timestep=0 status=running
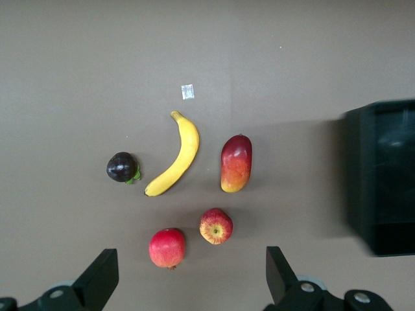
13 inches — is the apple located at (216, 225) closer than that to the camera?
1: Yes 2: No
2: No
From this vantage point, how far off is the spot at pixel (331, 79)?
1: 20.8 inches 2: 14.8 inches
1: 20.8 inches
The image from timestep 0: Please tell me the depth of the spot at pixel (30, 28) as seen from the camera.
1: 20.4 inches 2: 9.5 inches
1: 20.4 inches
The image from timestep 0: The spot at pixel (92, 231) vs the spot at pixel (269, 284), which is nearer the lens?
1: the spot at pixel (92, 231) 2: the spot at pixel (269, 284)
2: the spot at pixel (269, 284)
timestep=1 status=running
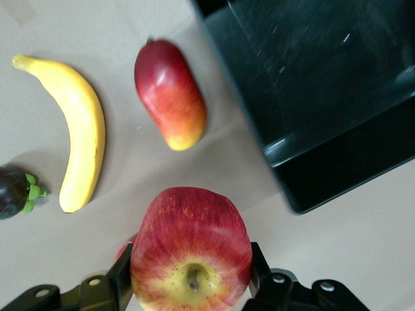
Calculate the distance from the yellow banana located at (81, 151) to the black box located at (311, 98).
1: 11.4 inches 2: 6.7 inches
1: 11.4 inches
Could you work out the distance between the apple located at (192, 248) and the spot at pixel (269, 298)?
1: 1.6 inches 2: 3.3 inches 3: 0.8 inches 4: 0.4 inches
1: 1.6 inches
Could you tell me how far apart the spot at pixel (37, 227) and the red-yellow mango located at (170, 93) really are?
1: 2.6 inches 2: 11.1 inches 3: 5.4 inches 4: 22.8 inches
2: 11.1 inches
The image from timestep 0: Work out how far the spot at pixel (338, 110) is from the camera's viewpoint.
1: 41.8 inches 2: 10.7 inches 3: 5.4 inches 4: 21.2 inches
4: 21.2 inches
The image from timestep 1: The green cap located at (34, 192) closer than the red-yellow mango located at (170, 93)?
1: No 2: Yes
1: No
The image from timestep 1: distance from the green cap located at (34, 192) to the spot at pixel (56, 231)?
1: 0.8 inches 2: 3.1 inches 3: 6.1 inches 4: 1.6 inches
2: 3.1 inches
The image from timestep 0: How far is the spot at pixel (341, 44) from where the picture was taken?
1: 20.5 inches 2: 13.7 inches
1: 20.5 inches
